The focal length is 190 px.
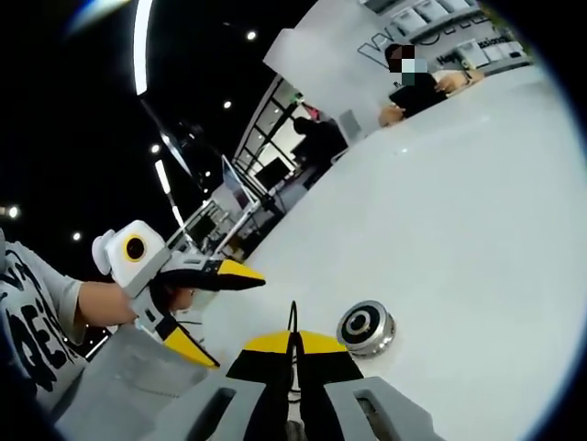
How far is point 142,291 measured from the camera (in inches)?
6.25

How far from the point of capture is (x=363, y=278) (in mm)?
184

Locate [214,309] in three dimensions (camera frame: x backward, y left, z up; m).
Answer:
(-0.497, 0.235, -0.218)

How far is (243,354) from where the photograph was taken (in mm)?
72

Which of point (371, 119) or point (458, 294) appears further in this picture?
point (371, 119)

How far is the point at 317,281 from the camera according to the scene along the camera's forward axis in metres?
0.242

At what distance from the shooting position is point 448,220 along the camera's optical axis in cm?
14.4

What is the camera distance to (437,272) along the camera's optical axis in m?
0.120

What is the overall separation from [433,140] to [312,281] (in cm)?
34.8

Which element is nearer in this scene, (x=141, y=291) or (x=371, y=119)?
(x=141, y=291)

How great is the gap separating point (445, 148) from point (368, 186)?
0.173m

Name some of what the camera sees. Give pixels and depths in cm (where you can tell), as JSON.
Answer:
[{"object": "small metal wheel", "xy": [366, 325], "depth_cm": 11.6}, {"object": "ring", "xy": [293, 318]}]

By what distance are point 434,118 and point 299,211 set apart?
1.654ft

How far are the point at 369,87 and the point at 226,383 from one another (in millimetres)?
2009

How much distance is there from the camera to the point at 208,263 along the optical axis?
18.6 centimetres

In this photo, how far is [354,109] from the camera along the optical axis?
1574 millimetres

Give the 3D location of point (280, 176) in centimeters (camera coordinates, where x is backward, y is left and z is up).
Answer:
(-216.3, 17.7, 65.3)

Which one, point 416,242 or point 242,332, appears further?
point 242,332
